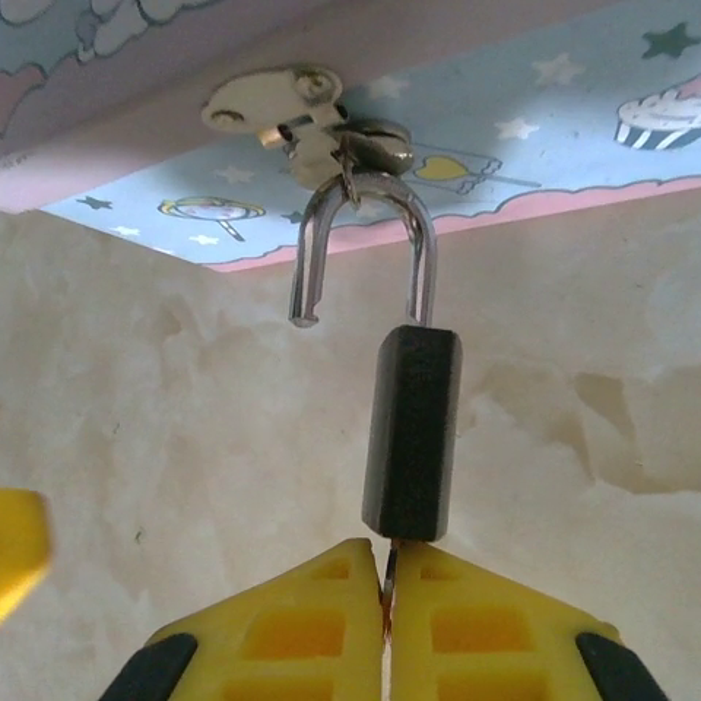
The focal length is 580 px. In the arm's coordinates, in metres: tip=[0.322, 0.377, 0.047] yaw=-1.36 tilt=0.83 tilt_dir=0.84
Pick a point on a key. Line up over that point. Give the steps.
Key: pixel (390, 571)
Going straight down, the gripper lands at: (472, 548)
Gap right in the image ~ 0.006 m (measured parallel to the ground, though from here the point appears left of the landing spot)
Gap up in the image ~ 0.002 m
Image right, in the arm's axes = (cos(yaw), sin(yaw)) = (cos(-1.36), sin(-1.36)) = (0.209, -0.978)
Image up, in the arm's axes = (-sin(yaw), cos(yaw)) = (0.978, 0.209)
Move = gap right * image right + gap up * image up = 0.006 * (0.209, -0.978) + 0.002 * (0.978, 0.209) = (0.003, -0.005) m
Target = tip + move = (0.322, 0.377) + (0.003, -0.005) = (0.325, 0.372) m
Length of the move = sqrt(0.003**2 + (-0.005)**2) = 0.006 m
Lined up already (within 0.02 m)? 0.006 < 0.02, so yes
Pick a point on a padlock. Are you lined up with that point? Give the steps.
Padlock: pixel (412, 431)
Going straight down, the gripper lands at: (472, 548)
Gap right in the image ~ 0.012 m (measured parallel to the ground, though from here the point appears left of the landing spot)
Gap up in the image ~ 0.022 m
Image right, in the arm's axes = (cos(yaw), sin(yaw)) = (cos(-1.36), sin(-1.36)) = (0.209, -0.978)
Image up, in the arm's axes = (-sin(yaw), cos(yaw)) = (0.978, 0.209)
Move = gap right * image right + gap up * image up = 0.012 * (0.209, -0.978) + 0.022 * (0.978, 0.209) = (0.024, -0.007) m
Target = tip + move = (0.322, 0.377) + (0.024, -0.007) = (0.346, 0.370) m
Length of the move = sqrt(0.024**2 + (-0.007)**2) = 0.025 m
Lined up (within 0.02 m)? 0.025 >= 0.02, so no
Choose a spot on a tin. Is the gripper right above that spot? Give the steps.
Tin: pixel (643, 117)
Going straight down, the gripper lands at: (472, 548)
Gap right in the image ~ 0.045 m
Gap up in the image ~ 0.070 m
Image right, in the arm's axes = (cos(yaw), sin(yaw)) = (cos(-1.36), sin(-1.36)) = (0.209, -0.978)
Image up, in the arm's axes = (-sin(yaw), cos(yaw)) = (0.978, 0.209)
Move = gap right * image right + gap up * image up = 0.045 * (0.209, -0.978) + 0.070 * (0.978, 0.209) = (0.078, -0.029) m
Target = tip + move = (0.322, 0.377) + (0.078, -0.029) = (0.400, 0.348) m
Length of the move = sqrt(0.078**2 + (-0.029)**2) = 0.083 m
Lined up (within 0.02 m)? 0.083 >= 0.02, so no
